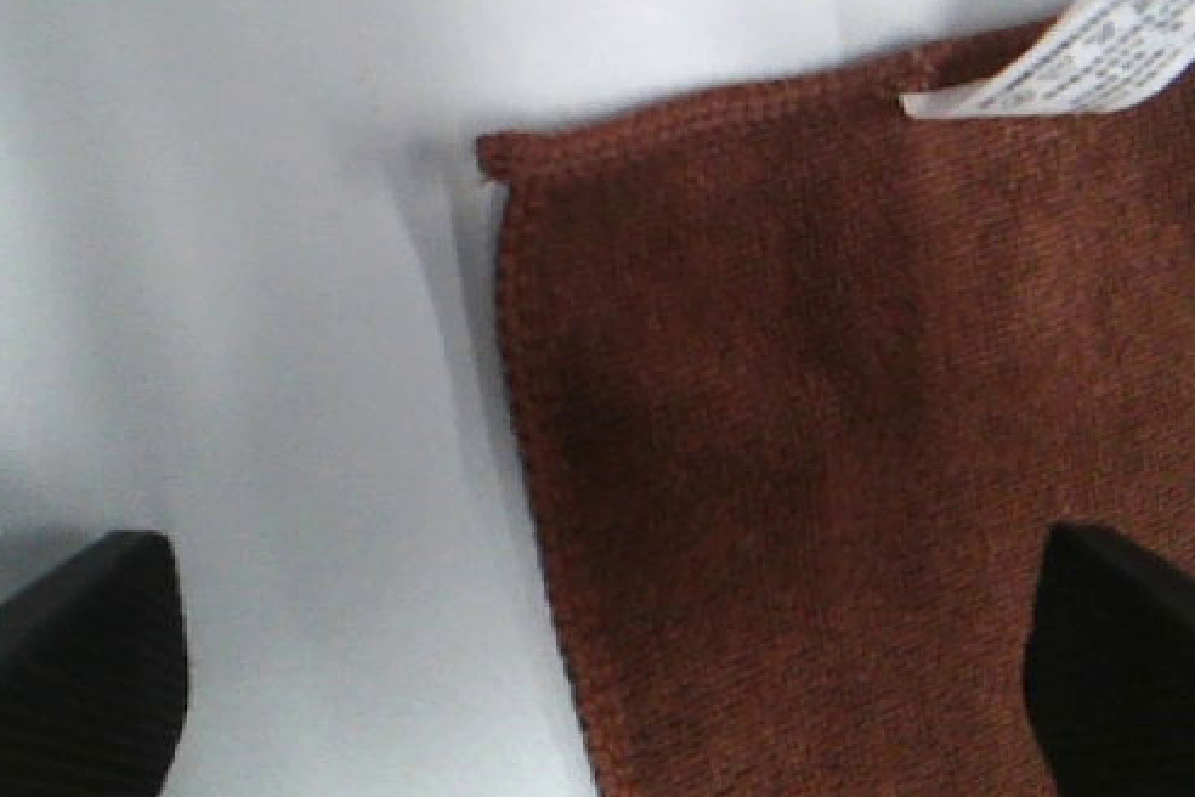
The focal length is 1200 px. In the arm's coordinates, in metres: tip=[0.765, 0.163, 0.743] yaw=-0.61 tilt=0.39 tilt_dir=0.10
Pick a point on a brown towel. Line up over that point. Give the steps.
Brown towel: pixel (834, 343)
Where the gripper would land: (529, 531)
Gap right in the image ≈ 0.043 m
Gap up in the image ≈ 0.022 m
Image right, in the arm's axes = (cos(yaw), sin(yaw)) = (cos(-0.61), sin(-0.61)) = (0.820, -0.573)
Image up, in the arm's axes = (-sin(yaw), cos(yaw)) = (0.573, 0.820)
Move = gap right × image right + gap up × image up = 0.043 × (0.820, -0.573) + 0.022 × (0.573, 0.820) = (0.048, -0.007) m
Target = tip + move = (0.765, 0.163) + (0.048, -0.007) = (0.813, 0.156) m
Distance to move = √(0.048² + (-0.007)²) = 0.049 m
Lined up before moving (within 0.02 m)? 0.049 ≥ 0.02, so no
